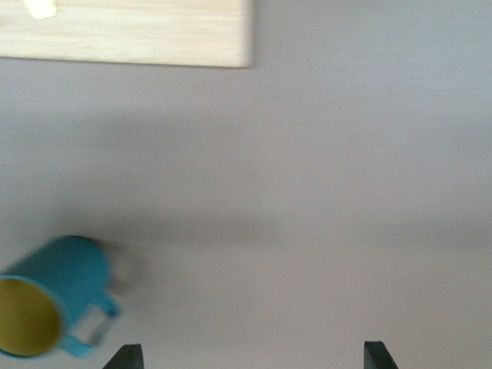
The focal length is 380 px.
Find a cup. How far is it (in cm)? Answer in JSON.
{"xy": [28, 308], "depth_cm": 35.5}
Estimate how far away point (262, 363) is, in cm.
44.1
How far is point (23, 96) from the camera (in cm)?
34.7
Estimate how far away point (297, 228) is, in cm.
38.9
